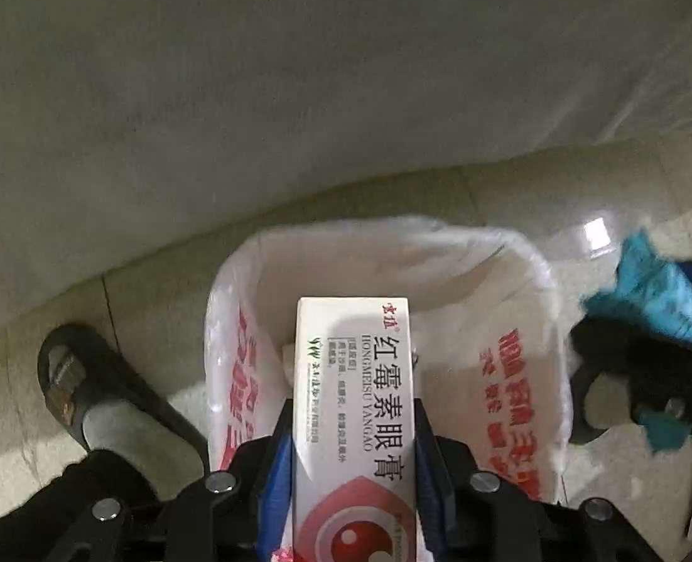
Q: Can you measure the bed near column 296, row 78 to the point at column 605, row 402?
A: 47.6 cm.
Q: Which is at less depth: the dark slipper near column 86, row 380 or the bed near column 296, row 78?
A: The bed.
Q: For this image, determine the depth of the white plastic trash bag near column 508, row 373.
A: 28.2 cm.
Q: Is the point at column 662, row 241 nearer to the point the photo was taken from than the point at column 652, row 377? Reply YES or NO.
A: NO.
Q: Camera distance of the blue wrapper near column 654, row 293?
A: 8.2 cm.
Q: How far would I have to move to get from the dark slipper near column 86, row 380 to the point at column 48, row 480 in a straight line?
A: 22.5 cm.
